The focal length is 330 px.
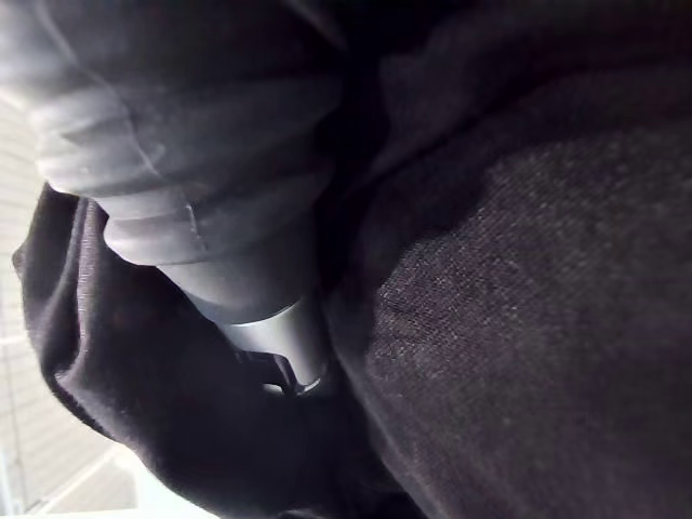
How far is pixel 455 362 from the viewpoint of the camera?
0.199 ft

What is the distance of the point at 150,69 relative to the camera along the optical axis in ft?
0.15

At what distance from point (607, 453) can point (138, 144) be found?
103 millimetres

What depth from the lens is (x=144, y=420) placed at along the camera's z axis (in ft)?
0.22

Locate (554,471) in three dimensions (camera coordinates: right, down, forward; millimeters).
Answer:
(46, 43, 69)

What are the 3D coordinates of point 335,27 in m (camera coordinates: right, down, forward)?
(0.000, -0.036, 0.048)

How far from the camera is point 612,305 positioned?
52mm

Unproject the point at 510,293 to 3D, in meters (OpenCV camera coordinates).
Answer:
(0.029, 0.004, 0.054)

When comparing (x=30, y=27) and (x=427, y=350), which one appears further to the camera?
(x=427, y=350)

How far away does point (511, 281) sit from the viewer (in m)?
0.05

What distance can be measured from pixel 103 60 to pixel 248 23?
0.062 feet

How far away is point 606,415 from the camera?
6.1cm

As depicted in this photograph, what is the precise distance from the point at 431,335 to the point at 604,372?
0.03 m

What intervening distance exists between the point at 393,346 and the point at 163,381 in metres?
0.05

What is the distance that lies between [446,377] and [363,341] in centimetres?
1.9

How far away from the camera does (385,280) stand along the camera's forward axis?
6.4 centimetres

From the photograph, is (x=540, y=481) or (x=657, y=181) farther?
(x=540, y=481)

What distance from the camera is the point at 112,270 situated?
0.06 meters

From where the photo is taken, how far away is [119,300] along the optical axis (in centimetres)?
6.2

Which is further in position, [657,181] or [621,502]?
[621,502]
